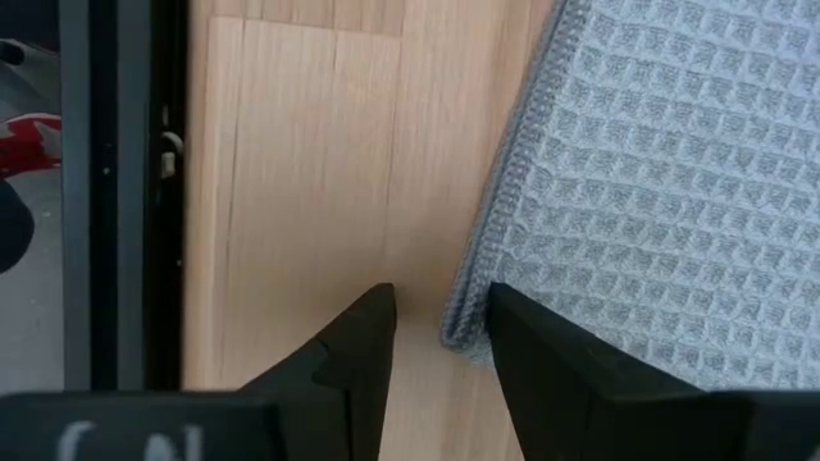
### Say whether the arm needs to shift left or right to align with the light grey towel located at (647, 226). Return JSON.
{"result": "right"}

### Find the depth of the light grey towel. [inches] Return JSON.
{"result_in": 3.8}

